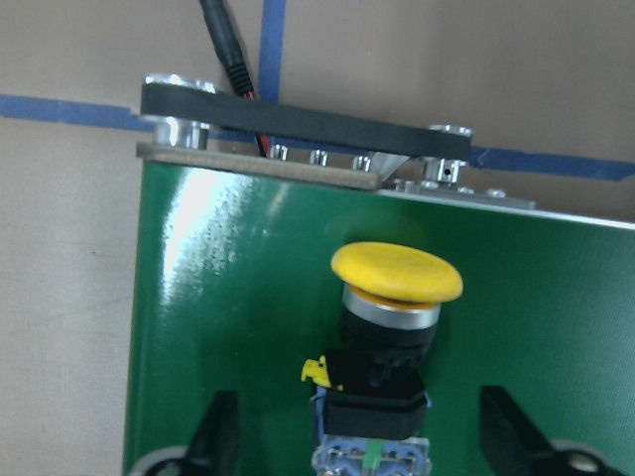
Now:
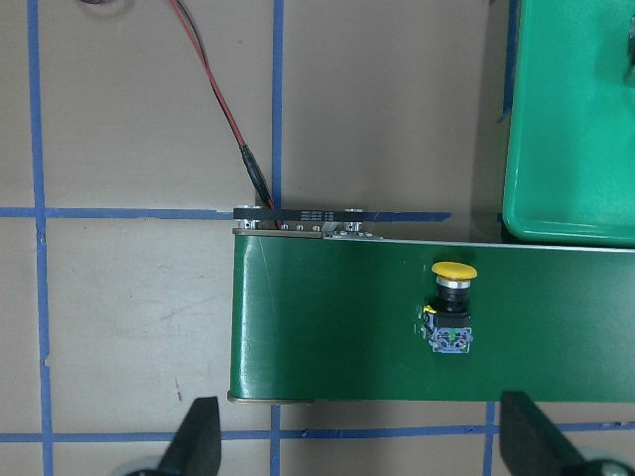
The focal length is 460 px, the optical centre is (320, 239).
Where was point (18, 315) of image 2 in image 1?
out of view
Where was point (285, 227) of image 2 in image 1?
[280, 152]
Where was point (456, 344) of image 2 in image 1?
out of view
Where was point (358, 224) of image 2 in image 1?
[458, 167]
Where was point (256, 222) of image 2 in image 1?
[202, 130]
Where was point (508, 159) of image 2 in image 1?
out of view
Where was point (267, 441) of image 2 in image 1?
out of view
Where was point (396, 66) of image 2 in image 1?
out of view
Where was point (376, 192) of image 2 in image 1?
[491, 104]
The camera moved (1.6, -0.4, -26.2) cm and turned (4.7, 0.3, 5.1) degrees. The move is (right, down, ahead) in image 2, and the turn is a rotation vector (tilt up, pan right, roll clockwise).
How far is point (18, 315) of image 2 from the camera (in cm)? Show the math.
Match in image 1: out of view, so can't triangulate
Depth: about 47.2 cm
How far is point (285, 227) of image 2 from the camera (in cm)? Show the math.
Match in image 1: (280, 152)
Lens distortion: small
Corrected for the turn = (280, 152) rotated by (-4.7, -0.3, -5.1) degrees = (272, 194)
Disparity in y = 194 - 227 = -33 px
Pixels from centre = 194 - 239 = -45 px
Depth = (focal length * move down - pixels from centre * move ahead) / disparity = (460 * (-0.4) - (-45) * (-26.2)) / (-33) = (-184 - 1179) / (-33) = -1363 / (-33) = 41.3 cm
